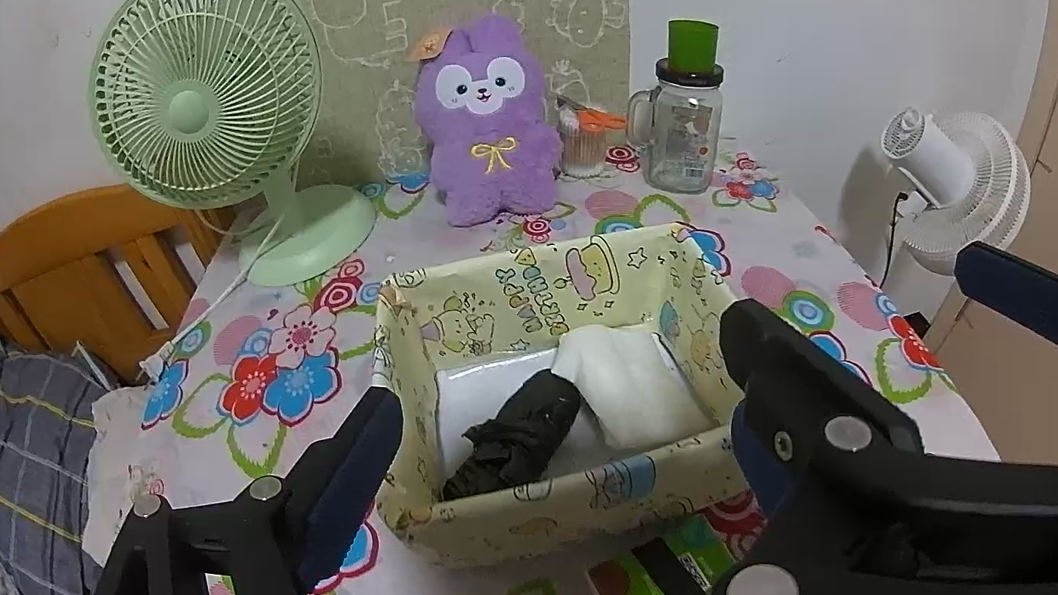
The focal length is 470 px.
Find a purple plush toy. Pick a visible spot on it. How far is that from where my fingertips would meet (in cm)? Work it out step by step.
Where the fingertips would meet: pixel (562, 388), depth ~ 13.1 cm
Purple plush toy: pixel (486, 123), depth ~ 43.4 cm
Ahead = object depth - fingertip depth = 43.4 - 13.1 = 30.3 cm
Right of the fingertips ~ -7.5 cm
Down from the fingertips ~ -17.5 cm
Total distance = sqrt(ahead**2 + right**2 + down**2) = sqrt(30.3**2 + (-7.5)**2 + (-17.5)**2) = 35.8 cm
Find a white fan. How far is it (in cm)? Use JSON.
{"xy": [960, 185], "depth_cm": 51.7}
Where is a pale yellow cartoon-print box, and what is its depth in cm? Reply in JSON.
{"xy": [559, 501], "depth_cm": 16.4}
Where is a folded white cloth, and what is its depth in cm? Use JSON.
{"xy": [627, 382], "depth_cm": 26.7}
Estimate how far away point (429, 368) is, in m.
0.300
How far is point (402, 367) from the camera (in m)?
0.242
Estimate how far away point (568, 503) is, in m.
0.165
